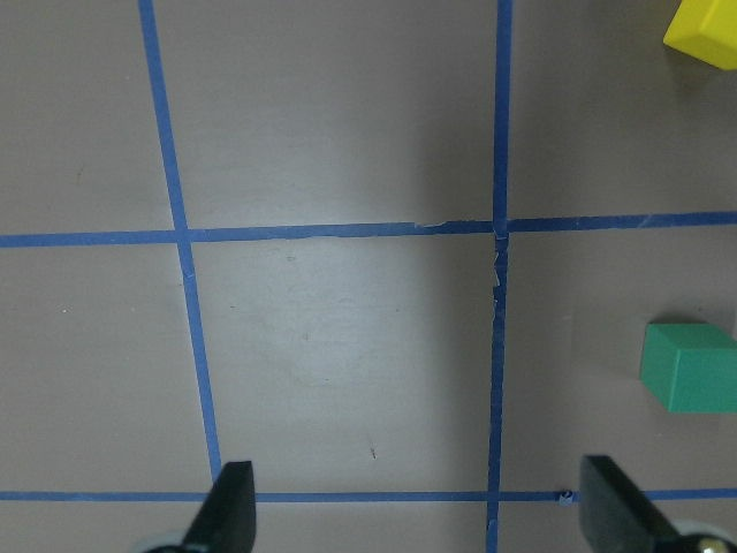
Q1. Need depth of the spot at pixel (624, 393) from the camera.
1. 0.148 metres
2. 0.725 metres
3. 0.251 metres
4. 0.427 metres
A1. 4

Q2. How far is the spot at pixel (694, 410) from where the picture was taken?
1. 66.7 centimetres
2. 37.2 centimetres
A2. 2

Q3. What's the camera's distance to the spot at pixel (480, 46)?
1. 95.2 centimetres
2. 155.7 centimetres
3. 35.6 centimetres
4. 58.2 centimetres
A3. 3

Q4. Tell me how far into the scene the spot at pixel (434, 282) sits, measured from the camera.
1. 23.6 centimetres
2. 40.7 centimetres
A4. 2

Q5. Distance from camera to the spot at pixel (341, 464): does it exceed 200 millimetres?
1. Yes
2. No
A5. 1

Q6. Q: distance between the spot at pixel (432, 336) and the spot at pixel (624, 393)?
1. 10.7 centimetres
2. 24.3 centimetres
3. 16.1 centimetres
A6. 3

